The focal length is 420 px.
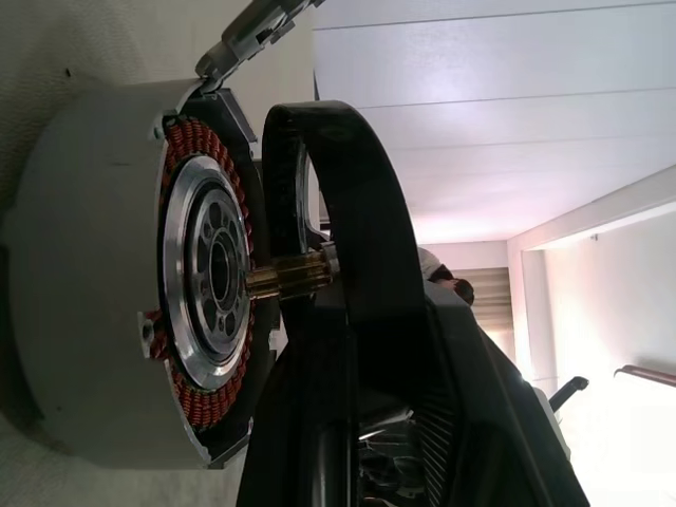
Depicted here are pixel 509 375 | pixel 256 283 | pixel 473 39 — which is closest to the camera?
pixel 509 375

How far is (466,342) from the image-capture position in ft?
0.206

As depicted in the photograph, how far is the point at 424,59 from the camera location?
1033 millimetres

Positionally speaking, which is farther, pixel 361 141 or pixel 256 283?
pixel 256 283

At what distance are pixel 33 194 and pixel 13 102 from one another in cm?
2.1

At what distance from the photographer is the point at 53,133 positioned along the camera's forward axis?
0.078 metres

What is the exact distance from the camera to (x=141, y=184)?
72 mm

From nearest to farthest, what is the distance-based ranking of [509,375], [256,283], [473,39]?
[509,375], [256,283], [473,39]

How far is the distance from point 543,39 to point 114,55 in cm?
110.2

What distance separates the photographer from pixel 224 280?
4.58 inches

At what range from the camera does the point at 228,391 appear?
0.120 meters

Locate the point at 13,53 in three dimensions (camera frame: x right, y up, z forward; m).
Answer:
(-0.062, 0.039, 0.078)

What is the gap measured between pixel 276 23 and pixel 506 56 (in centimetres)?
113.6

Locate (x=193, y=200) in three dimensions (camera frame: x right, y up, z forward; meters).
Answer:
(-0.034, 0.014, 0.099)

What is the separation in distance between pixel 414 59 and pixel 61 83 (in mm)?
1087

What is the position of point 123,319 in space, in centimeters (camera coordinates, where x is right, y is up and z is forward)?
(-3.6, -1.0, 6.9)

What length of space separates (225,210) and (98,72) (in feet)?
0.153

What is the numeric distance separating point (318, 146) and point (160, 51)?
9.4 centimetres

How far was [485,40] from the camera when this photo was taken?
960 mm

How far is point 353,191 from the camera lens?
0.069 metres

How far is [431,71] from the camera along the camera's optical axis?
1.086 meters

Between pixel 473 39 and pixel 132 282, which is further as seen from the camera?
pixel 473 39

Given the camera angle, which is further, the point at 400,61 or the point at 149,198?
the point at 400,61
